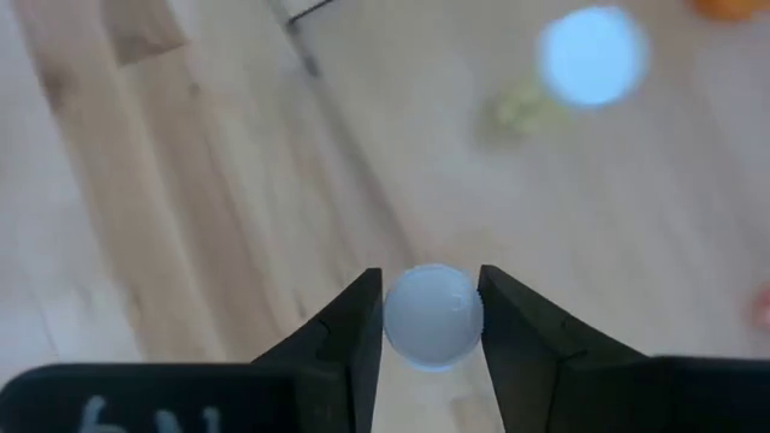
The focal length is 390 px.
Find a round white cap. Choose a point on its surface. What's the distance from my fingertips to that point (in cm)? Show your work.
Where the fingertips would meet: at (426, 285), depth: about 10.9 cm
Round white cap: at (434, 313), depth: about 9.8 cm
Ahead = object depth - fingertip depth = 9.8 - 10.9 = -1.1 cm
Right of the fingertips: about 0.1 cm
Down from the fingertips: about 0.5 cm
Straight-line distance = sqrt(ahead^2 + right^2 + down^2) = sqrt((-1.1)^2 + 0.1^2 + 0.5^2) = 1.2 cm
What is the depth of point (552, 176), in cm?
16.8
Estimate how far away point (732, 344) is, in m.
0.169
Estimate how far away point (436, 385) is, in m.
0.216
